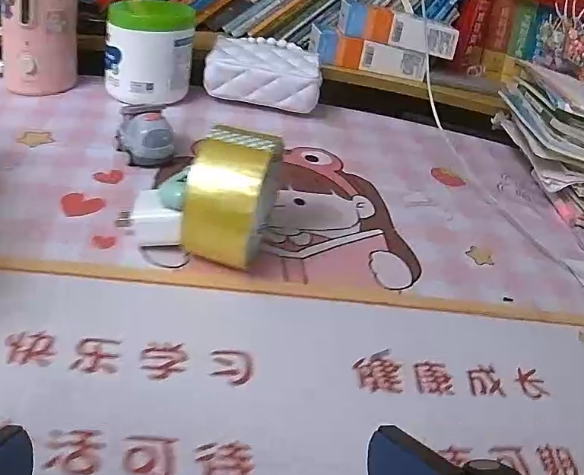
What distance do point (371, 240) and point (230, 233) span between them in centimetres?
14.4

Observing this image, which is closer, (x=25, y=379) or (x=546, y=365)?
(x=25, y=379)

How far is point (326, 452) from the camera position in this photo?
0.274 m

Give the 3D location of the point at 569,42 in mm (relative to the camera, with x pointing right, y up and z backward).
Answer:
(386, 270, -679)

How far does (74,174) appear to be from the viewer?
0.442 metres

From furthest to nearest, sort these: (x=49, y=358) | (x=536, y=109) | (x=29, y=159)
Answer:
(x=536, y=109) > (x=29, y=159) > (x=49, y=358)

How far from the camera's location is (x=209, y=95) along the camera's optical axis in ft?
1.997

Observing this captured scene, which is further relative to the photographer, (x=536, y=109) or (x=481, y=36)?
(x=481, y=36)

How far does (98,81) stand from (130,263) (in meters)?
0.344

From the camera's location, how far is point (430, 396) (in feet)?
1.048

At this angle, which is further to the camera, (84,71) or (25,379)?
(84,71)

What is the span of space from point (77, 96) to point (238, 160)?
33.1cm

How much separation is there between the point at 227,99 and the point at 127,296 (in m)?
0.337

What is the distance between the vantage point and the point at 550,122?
20.71 inches

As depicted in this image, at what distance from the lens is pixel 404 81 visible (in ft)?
2.300

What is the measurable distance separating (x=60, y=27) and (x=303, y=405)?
1.545 ft

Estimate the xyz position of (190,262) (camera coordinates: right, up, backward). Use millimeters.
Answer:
(-68, -16, -376)

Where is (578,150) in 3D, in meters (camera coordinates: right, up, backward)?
(0.296, 0.094, -0.526)

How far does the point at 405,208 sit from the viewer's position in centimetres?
50.4

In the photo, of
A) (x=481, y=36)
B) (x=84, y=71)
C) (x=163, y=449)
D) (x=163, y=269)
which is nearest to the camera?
(x=163, y=449)

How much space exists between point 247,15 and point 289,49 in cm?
12.2

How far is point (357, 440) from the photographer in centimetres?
28.4

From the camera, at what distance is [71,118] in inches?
20.76
